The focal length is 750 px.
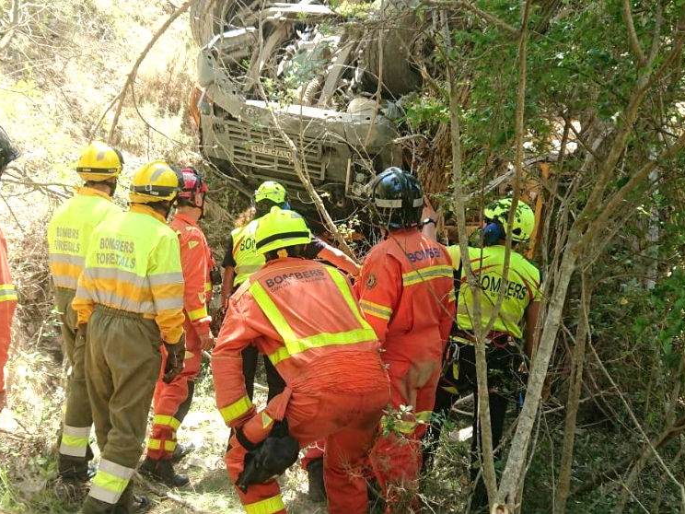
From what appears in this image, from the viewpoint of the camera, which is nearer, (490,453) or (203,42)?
(490,453)

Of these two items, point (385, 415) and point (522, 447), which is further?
point (385, 415)

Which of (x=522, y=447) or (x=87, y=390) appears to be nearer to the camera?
(x=522, y=447)

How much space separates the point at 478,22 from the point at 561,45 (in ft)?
2.89

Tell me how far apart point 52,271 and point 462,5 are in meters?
3.09

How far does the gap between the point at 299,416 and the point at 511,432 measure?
1.62 meters

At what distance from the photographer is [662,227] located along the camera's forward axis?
3.22m

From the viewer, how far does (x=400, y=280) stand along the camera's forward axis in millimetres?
3938

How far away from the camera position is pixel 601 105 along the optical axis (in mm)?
2858

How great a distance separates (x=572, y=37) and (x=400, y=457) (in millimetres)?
2078

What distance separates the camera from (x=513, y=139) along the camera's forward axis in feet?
11.2

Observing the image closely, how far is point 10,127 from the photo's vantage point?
7.58 metres

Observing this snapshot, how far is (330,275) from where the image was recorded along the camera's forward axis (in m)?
3.52

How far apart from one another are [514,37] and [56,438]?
3515 mm

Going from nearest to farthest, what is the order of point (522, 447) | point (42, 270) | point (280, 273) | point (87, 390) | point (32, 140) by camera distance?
point (522, 447) → point (280, 273) → point (87, 390) → point (42, 270) → point (32, 140)

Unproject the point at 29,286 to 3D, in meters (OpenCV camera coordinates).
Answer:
(-2.51, 0.24, 5.98)

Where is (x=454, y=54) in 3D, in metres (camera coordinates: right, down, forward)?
(0.51, -0.92, 3.44)

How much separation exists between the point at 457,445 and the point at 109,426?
1.95 metres

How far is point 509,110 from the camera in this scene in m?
3.21

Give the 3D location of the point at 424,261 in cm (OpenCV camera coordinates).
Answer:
(44, 2, 404)

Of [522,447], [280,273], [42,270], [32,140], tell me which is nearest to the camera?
[522,447]

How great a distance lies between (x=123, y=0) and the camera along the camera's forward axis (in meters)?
11.7

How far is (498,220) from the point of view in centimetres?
439
